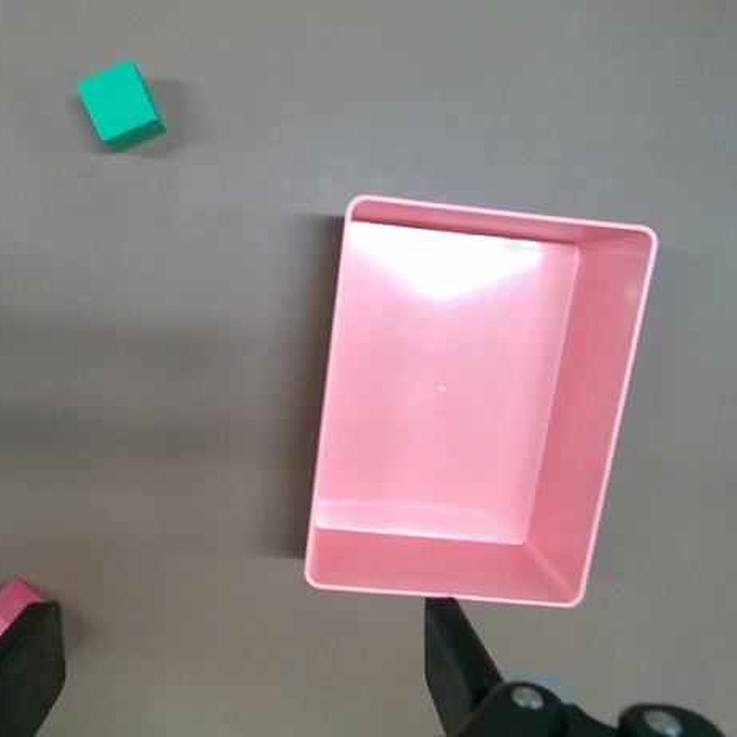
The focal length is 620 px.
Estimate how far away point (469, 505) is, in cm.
61.2
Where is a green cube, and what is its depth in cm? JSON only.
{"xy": [119, 107], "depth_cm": 48.5}
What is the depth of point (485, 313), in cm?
57.3
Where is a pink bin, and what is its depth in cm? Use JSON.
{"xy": [488, 324], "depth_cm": 57.6}
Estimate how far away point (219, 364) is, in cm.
58.1
